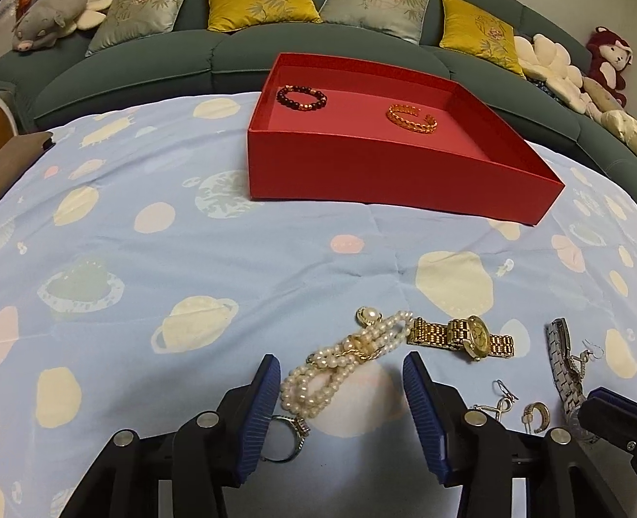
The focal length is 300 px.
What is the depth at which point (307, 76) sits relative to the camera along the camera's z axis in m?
0.328

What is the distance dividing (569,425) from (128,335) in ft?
0.777

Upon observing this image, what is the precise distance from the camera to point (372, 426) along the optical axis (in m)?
0.109

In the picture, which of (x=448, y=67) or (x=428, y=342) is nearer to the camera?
(x=428, y=342)

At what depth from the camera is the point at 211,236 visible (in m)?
0.169

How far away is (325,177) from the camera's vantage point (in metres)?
0.180

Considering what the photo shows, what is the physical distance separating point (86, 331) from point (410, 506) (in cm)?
17.4

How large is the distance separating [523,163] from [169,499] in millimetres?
347

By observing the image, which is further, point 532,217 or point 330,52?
point 330,52

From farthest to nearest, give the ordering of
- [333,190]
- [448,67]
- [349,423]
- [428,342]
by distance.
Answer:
[448,67] → [333,190] → [428,342] → [349,423]

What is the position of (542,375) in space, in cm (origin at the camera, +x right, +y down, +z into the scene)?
(12.8, 6.4, 12.7)

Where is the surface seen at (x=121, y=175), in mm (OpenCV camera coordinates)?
(-164, -72, 203)

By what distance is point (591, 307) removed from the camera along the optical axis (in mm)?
163

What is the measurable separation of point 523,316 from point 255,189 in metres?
0.186

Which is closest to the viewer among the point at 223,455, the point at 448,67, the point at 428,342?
the point at 223,455

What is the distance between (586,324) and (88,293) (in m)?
0.332

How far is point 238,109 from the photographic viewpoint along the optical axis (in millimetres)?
283

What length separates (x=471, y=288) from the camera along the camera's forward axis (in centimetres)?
16.2

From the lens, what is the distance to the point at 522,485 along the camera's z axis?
0.087 meters

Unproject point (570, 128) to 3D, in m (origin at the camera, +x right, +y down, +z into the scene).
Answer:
(1.000, -0.576, 0.813)

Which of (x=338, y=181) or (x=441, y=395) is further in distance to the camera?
(x=338, y=181)

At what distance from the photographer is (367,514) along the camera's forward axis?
84 mm

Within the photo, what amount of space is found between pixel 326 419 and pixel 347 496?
0.034m
